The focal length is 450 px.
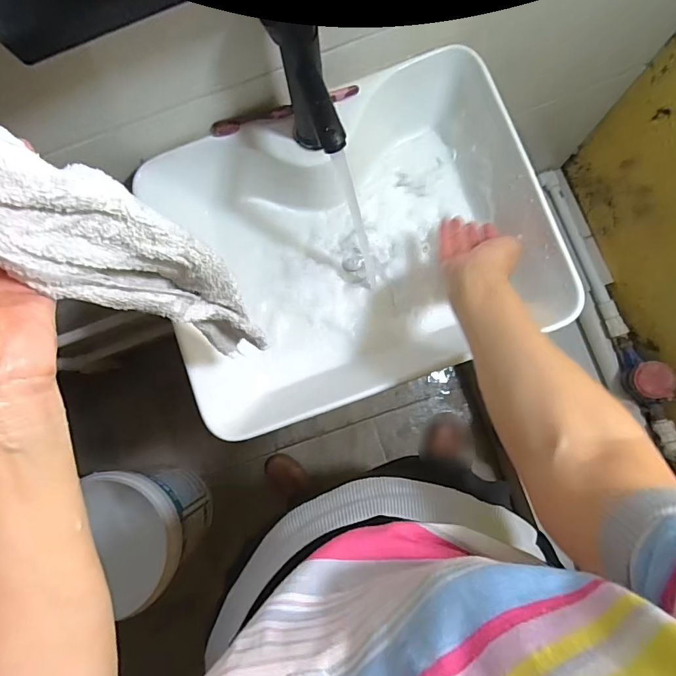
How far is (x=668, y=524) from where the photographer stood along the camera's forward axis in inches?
8.52

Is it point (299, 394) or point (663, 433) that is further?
point (663, 433)

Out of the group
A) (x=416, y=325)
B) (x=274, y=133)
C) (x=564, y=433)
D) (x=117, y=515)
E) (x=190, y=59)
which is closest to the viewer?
(x=564, y=433)

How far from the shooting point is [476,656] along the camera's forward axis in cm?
19.9

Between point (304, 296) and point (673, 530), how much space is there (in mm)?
503

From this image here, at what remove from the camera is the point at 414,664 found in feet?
0.680

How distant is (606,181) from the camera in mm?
1013

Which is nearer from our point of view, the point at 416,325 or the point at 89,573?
the point at 89,573

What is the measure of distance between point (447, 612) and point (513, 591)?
0.034 m

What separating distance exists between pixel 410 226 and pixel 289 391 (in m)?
0.291

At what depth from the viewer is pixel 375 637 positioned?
0.234m

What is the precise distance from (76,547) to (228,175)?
0.496m

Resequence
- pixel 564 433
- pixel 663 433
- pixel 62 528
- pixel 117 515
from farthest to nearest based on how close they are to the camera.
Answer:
pixel 117 515 > pixel 663 433 > pixel 564 433 > pixel 62 528

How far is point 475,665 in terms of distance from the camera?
19.6 centimetres

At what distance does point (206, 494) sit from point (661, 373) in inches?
47.35

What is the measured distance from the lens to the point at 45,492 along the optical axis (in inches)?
9.41

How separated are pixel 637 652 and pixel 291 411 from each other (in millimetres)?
445

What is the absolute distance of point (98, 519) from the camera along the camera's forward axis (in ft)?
4.105

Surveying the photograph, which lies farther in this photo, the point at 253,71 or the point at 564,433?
the point at 253,71

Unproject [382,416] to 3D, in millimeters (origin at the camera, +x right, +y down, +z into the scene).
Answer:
(134, 234, 1353)

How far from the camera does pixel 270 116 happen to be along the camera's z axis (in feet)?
1.827

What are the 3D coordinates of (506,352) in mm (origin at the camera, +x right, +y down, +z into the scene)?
(139, 12, 373)

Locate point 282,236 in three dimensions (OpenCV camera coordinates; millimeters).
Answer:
(-81, -148, 661)
